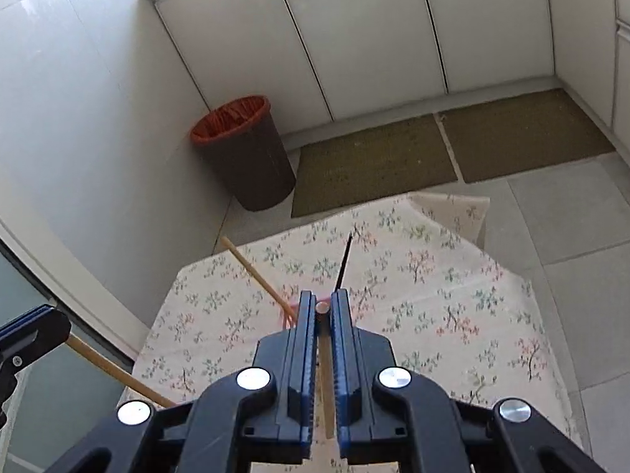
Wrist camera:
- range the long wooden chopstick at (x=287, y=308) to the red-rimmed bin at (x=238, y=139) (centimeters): 70
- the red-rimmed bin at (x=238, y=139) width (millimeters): 225
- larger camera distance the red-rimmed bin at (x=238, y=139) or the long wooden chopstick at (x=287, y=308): red-rimmed bin
